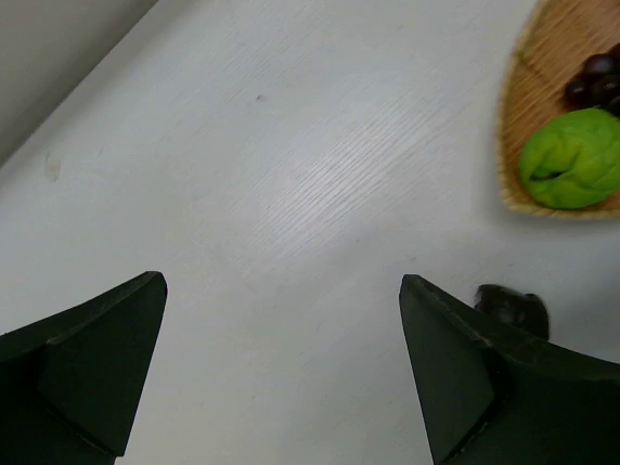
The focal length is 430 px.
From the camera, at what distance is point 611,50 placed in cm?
33.1

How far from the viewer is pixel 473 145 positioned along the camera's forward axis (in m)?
0.393

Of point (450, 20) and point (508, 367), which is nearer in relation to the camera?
point (508, 367)

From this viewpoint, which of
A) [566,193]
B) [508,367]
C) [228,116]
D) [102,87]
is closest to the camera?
[508,367]

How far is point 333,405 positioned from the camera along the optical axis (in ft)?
1.361

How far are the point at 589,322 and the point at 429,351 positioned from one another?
332 mm

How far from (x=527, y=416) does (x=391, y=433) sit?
37.5 centimetres

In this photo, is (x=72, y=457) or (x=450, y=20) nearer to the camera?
(x=72, y=457)

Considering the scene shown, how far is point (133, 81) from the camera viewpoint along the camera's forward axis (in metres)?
0.467

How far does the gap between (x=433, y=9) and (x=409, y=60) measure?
0.169ft

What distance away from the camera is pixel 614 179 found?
0.293m

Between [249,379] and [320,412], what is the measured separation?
0.256ft

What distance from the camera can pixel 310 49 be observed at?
1.397 feet

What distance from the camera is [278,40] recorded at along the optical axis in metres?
0.433

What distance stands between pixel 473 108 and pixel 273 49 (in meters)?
0.205

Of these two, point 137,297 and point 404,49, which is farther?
point 404,49

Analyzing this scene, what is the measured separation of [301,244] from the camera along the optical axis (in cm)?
42.3

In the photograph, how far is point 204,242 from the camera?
1.459 feet

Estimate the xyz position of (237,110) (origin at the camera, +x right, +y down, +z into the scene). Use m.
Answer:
(-0.075, -0.127, 0.440)

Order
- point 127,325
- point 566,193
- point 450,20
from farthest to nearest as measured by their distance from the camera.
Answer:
point 450,20
point 566,193
point 127,325

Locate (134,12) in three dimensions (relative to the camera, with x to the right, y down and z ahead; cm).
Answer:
(-19.9, -25.1, 47.5)

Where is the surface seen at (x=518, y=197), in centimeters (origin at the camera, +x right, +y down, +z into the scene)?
(16.3, -2.7, 33.7)

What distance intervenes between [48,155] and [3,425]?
51.0cm
